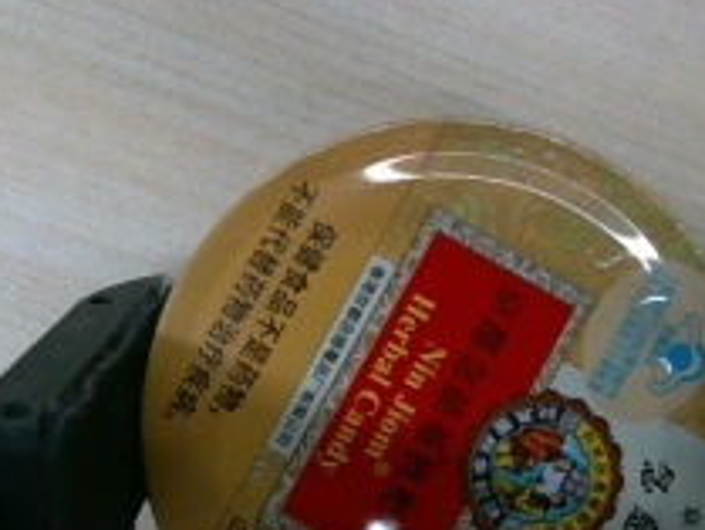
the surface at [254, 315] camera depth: 72 mm
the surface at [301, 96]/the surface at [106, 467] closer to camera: The surface at [106, 467]
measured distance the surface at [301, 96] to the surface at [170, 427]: 52 mm
